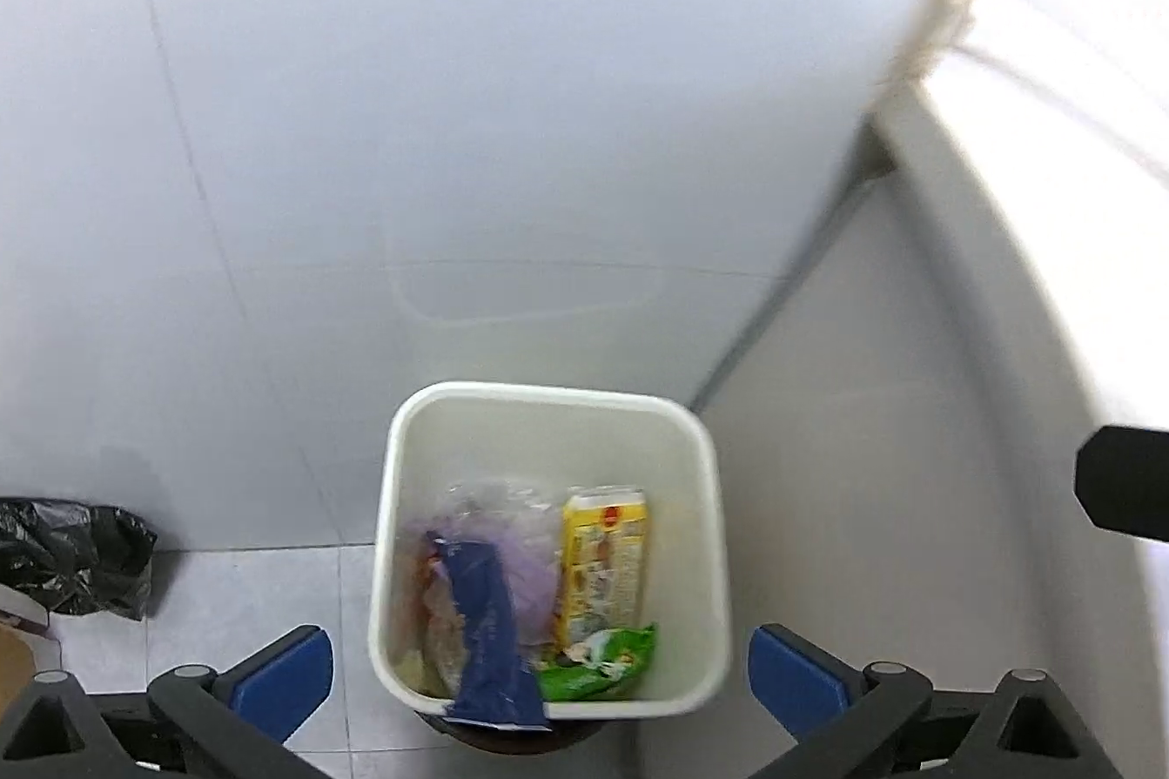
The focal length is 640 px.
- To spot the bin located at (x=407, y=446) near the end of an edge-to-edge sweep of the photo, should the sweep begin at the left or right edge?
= right
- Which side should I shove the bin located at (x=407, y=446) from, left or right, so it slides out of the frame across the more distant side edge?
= left
